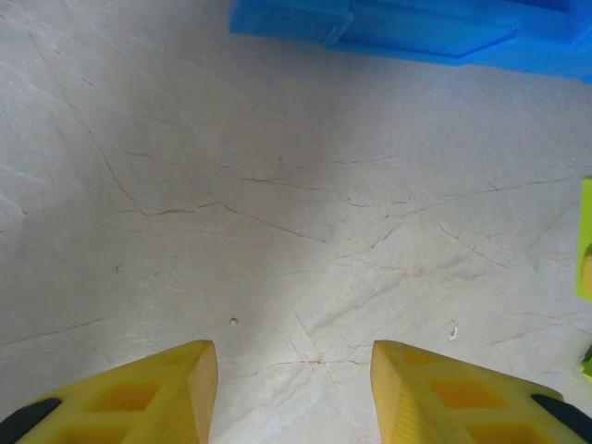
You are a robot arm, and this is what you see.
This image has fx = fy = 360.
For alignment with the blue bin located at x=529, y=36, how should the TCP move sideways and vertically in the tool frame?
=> right by 101 millimetres / up by 77 millimetres
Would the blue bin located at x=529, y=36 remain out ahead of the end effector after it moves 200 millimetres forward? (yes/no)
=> no
